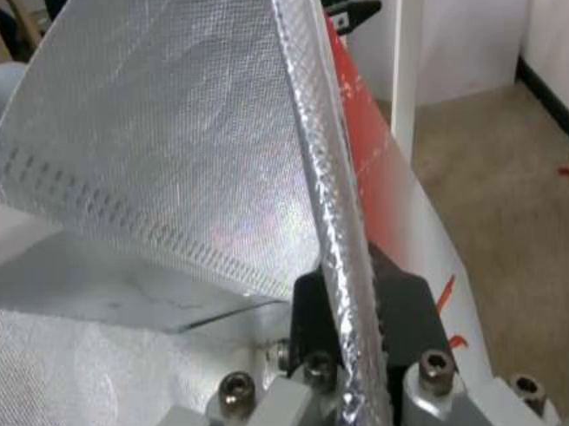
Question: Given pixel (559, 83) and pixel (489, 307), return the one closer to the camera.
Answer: Pixel (489, 307) is the nearer one.

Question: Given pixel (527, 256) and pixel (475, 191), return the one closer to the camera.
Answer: Pixel (527, 256) is the nearer one.

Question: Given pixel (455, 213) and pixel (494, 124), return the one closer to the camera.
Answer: Pixel (455, 213) is the nearer one.

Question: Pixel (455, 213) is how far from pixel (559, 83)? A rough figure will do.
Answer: The distance is about 50 centimetres.

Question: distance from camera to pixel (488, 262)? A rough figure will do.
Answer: 99 centimetres or so.

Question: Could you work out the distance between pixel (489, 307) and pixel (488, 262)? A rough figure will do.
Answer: 11 centimetres or so.

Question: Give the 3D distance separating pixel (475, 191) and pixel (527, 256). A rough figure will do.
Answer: 22 centimetres or so.

